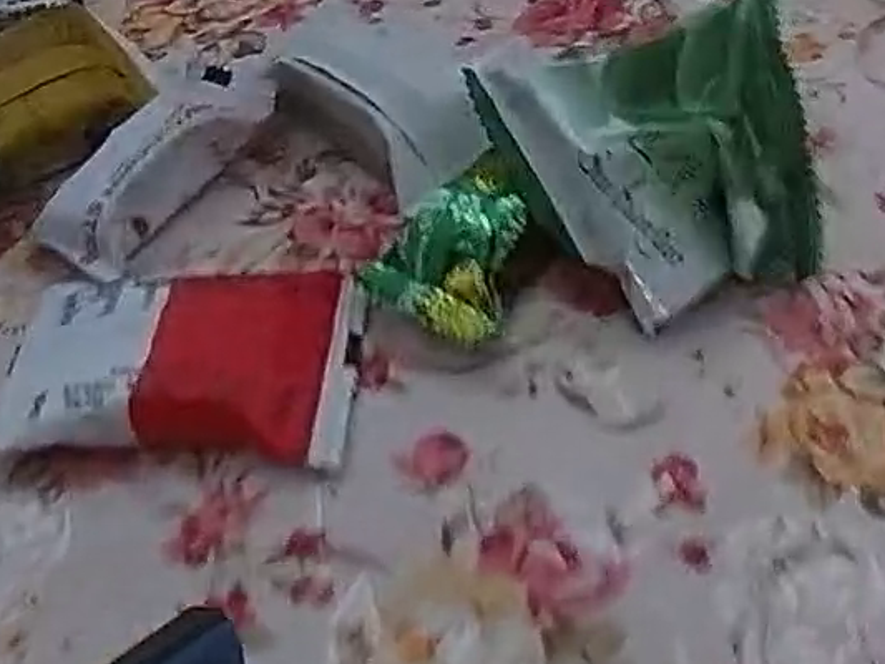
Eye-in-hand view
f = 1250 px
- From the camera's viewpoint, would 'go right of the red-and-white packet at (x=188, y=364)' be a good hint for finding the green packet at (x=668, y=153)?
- yes
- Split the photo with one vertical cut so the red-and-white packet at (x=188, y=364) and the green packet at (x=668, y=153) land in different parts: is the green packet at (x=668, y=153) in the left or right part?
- right
